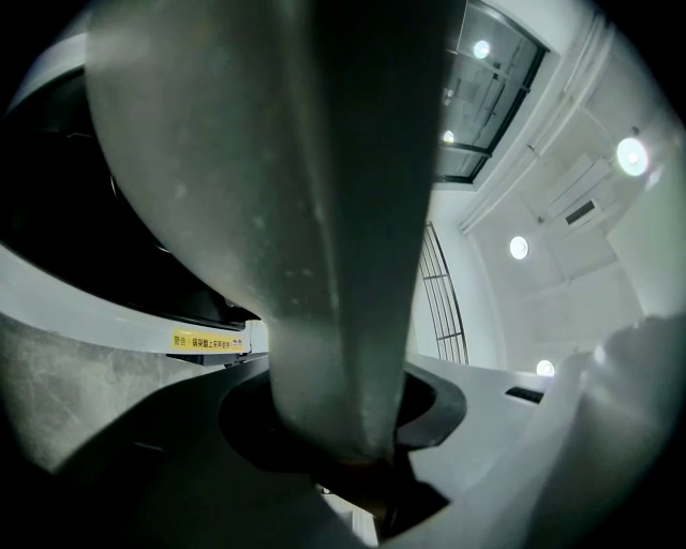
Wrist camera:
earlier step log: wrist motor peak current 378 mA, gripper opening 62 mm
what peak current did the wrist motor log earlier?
The wrist motor's peak current was logged at 378 mA.
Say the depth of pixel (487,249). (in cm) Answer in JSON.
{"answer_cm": 349}
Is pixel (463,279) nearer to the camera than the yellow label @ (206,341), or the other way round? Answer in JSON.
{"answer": "yellow label @ (206,341)"}
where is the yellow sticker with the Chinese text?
It's on the edge of the white curved surface at the left, just below the large black area.
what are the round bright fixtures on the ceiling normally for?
Lighting the room
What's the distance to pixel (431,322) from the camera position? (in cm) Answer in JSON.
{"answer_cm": 344}
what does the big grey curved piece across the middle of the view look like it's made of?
It looks like smooth metal or hard plastic with a dull grey finish.
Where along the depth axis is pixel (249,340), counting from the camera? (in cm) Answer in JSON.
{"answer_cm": 15}
